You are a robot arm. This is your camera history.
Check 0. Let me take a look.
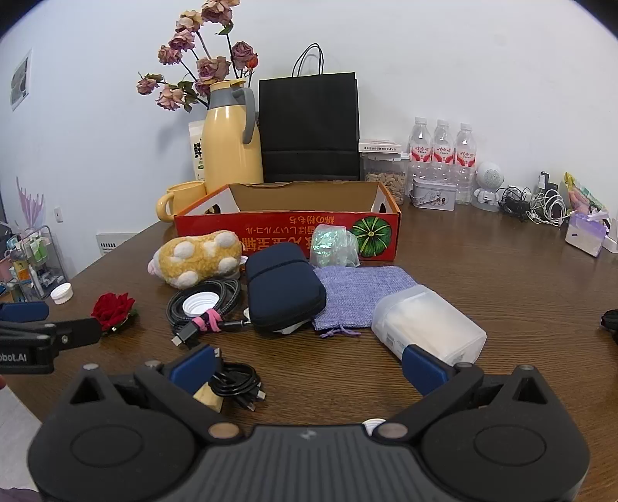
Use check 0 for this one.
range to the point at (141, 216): 1017 millimetres
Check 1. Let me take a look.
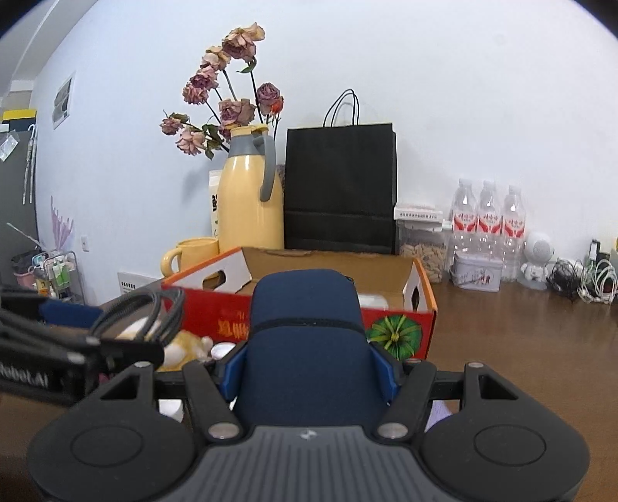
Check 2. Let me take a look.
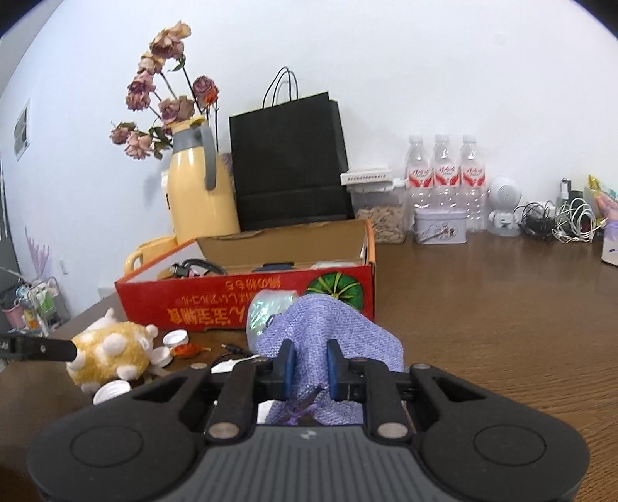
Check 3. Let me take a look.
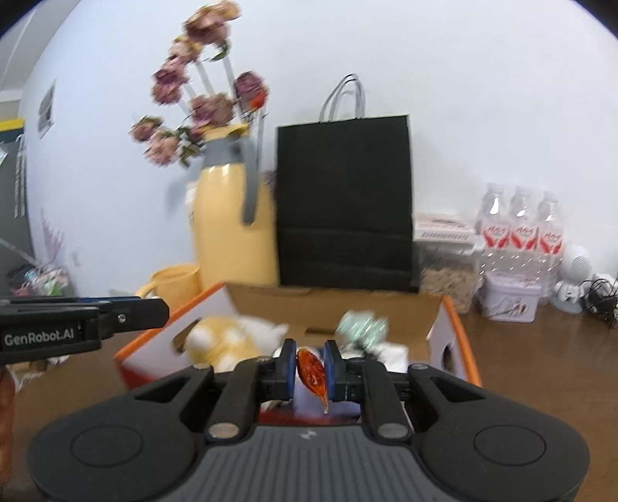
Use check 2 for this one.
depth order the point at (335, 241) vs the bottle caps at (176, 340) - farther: the point at (335, 241)
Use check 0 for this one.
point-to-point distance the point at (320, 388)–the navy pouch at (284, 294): 91 millimetres
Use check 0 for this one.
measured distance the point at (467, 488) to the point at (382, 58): 860 millimetres
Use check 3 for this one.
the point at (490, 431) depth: 48 millimetres
